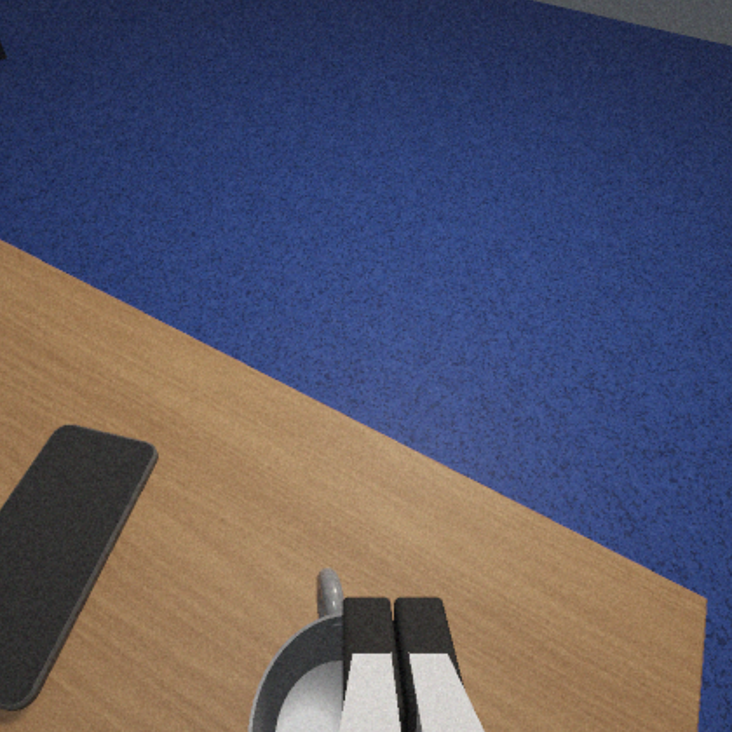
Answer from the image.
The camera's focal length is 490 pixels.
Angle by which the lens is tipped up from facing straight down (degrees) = 40°
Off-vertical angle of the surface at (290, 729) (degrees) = 90°
